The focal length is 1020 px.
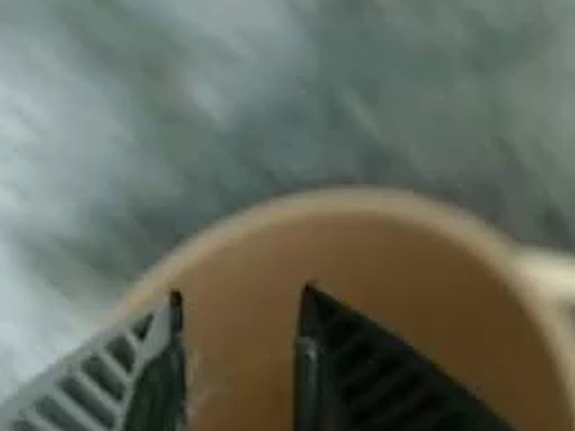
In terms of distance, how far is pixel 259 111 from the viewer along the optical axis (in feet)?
0.497

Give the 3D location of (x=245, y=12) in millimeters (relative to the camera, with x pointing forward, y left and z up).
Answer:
(141, 6, 28)

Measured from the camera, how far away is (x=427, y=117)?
16.0 centimetres

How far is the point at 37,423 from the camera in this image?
101 millimetres

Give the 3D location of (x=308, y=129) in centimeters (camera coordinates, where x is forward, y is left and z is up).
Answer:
(15.4, -0.3, 1.3)

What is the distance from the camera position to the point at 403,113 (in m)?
0.158

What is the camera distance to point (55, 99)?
0.144 meters

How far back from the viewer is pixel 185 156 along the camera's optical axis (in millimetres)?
154

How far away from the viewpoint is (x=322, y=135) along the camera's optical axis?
15.5cm

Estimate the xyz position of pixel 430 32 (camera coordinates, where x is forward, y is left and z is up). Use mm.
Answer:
(150, -21, 27)

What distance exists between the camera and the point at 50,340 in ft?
0.546

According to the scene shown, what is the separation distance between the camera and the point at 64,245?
158 mm
